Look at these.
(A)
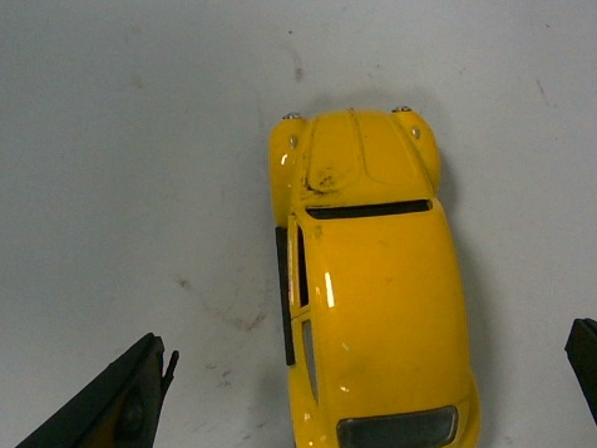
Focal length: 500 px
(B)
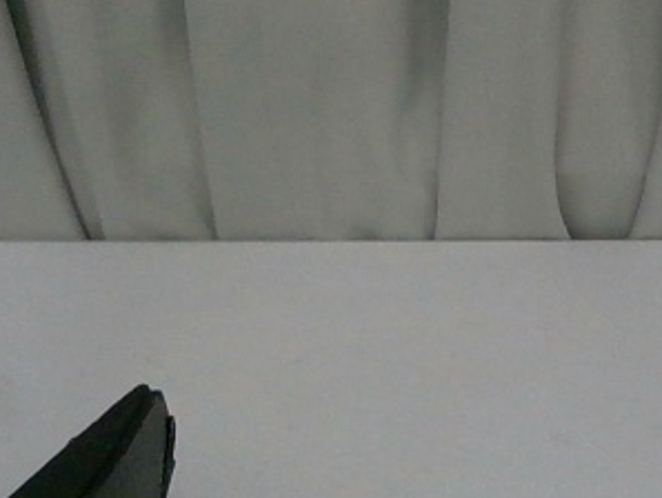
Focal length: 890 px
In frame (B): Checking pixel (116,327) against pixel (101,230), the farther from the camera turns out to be pixel (101,230).
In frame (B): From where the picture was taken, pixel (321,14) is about nineteen inches away.
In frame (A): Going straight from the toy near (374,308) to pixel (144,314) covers three inches.
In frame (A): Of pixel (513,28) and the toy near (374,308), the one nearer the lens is the toy near (374,308).
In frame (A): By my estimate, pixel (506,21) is seven inches from the camera.
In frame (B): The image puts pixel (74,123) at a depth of twenty-two inches.
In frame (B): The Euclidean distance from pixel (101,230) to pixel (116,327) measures four inches.
